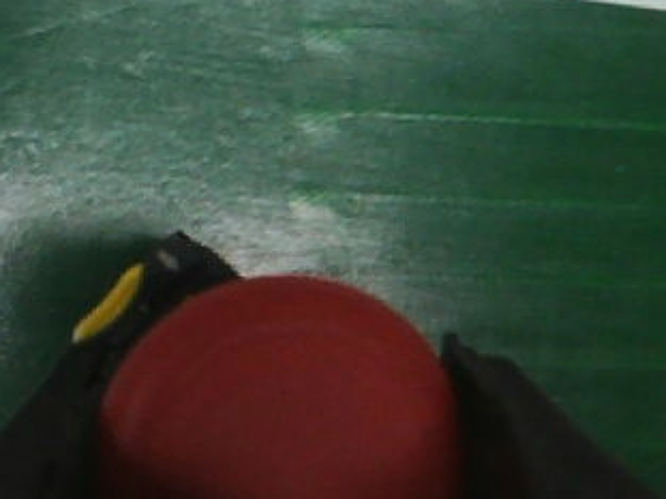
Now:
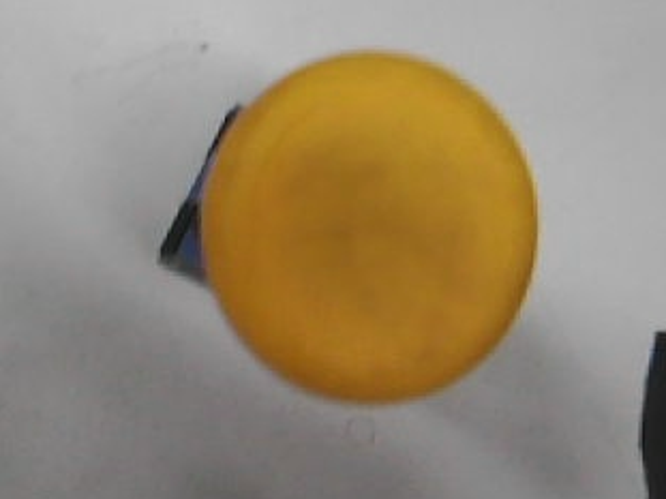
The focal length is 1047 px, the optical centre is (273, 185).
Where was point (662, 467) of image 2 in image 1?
on the gripper
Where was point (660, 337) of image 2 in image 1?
on the gripper
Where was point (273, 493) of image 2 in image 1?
out of view
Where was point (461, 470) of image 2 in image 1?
out of view
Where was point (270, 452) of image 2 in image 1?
out of view
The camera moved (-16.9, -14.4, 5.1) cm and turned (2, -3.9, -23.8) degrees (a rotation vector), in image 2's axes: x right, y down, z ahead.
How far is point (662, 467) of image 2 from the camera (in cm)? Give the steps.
In image 1: it moves with the camera, so can't triangulate
Depth by eye ≈ 10.2 cm
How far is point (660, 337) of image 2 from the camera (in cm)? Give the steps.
In image 1: it moves with the camera, so can't triangulate
Depth by eye ≈ 10.7 cm
